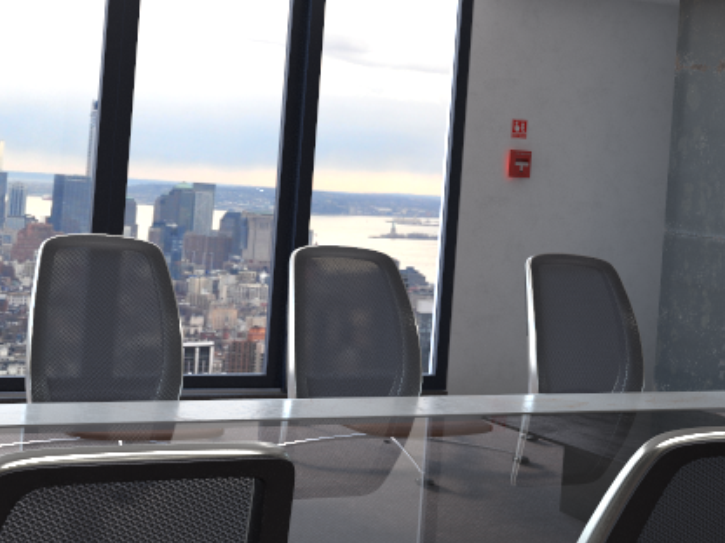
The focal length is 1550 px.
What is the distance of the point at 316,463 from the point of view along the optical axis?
3.71 m

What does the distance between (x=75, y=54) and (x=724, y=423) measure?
180 inches

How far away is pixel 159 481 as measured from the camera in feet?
5.94

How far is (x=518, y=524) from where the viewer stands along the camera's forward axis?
329 cm

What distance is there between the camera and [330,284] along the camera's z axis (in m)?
4.99

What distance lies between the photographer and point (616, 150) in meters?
10.1

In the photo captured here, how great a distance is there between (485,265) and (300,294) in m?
4.84

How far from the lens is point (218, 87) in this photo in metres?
8.66

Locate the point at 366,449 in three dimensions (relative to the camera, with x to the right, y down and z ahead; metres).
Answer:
(0.01, 0.44, 3.92)

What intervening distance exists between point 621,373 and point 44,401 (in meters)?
2.10

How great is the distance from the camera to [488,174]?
9606mm

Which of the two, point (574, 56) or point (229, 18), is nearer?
point (229, 18)

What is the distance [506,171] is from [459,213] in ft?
1.39

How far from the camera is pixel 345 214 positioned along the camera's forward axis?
359 inches

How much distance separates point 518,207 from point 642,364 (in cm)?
421

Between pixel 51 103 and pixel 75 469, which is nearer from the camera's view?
pixel 75 469

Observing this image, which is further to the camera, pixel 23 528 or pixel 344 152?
pixel 344 152

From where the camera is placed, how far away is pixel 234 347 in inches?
350

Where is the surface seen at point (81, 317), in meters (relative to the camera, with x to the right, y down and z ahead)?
(-0.84, 0.14, 4.60)

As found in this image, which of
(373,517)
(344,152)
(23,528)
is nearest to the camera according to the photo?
(23,528)

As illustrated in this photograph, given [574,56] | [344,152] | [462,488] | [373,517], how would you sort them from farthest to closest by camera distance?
[574,56] → [344,152] → [462,488] → [373,517]

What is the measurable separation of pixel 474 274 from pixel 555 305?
4174 mm

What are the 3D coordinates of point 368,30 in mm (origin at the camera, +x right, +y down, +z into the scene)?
(38, -1423, 9069)
